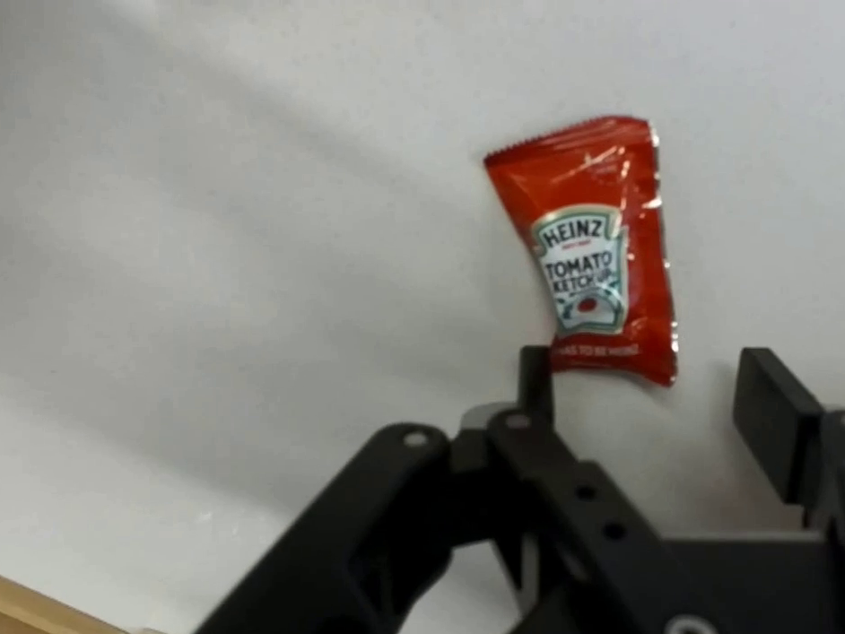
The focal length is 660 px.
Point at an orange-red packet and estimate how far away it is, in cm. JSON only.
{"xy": [575, 178], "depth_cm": 15.9}
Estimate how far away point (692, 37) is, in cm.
15.2
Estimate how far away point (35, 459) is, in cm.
19.5
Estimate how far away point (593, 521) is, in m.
0.09
